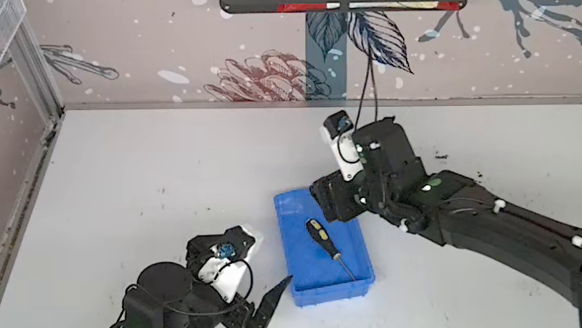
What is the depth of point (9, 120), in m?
1.127
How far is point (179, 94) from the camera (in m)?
1.263
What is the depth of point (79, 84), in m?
1.231
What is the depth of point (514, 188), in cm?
109.5
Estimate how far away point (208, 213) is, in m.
1.067
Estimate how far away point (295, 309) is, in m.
0.942
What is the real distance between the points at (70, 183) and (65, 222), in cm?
10.1
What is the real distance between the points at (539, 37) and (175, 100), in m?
0.764
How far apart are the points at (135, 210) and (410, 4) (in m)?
0.606
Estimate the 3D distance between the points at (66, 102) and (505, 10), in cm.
93.1
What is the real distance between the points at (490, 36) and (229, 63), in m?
0.529
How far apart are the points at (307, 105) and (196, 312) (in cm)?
67.1
